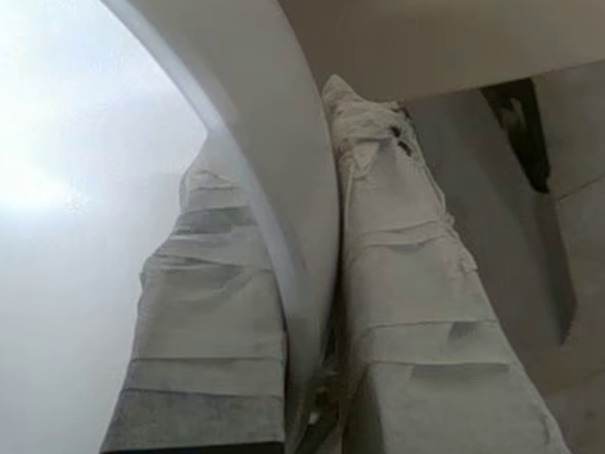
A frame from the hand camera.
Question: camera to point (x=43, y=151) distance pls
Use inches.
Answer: About 7.2in.

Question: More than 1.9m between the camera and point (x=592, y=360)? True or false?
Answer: false

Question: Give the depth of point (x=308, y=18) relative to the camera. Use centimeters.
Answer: It's about 19.0cm away.

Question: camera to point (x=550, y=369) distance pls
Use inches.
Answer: Maybe 56.0in.

